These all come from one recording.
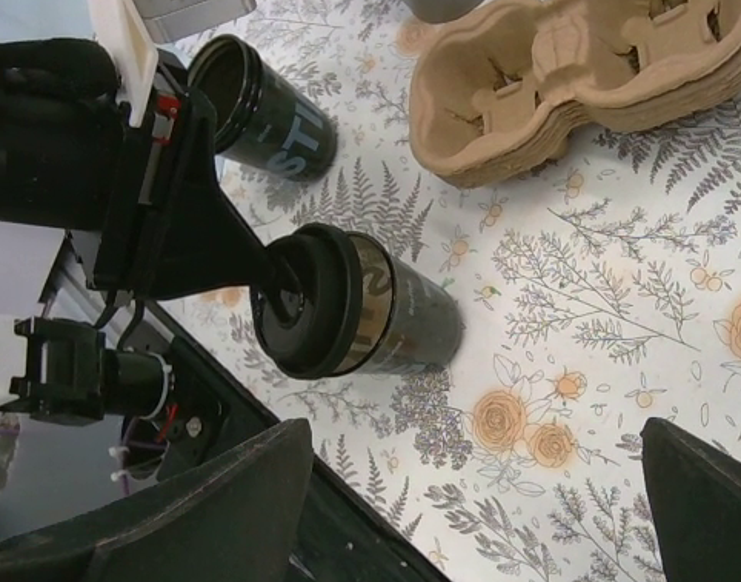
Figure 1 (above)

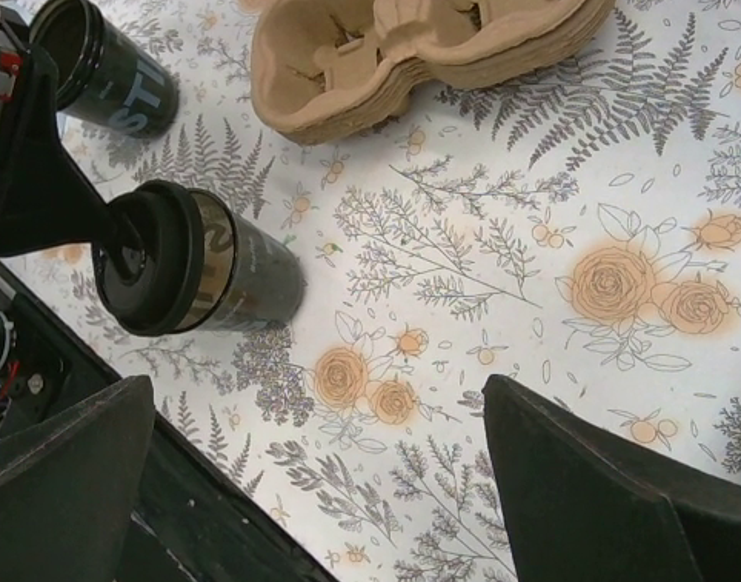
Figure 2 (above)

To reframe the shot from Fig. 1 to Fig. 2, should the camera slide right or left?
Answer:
right
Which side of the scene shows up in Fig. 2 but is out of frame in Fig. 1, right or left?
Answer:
right
